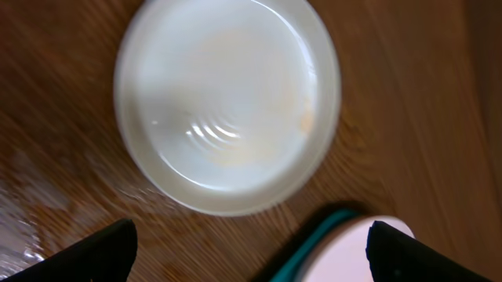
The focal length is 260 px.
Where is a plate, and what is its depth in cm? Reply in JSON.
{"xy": [227, 73], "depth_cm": 20.8}
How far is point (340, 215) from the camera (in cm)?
28.0
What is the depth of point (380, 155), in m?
0.32
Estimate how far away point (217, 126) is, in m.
0.21
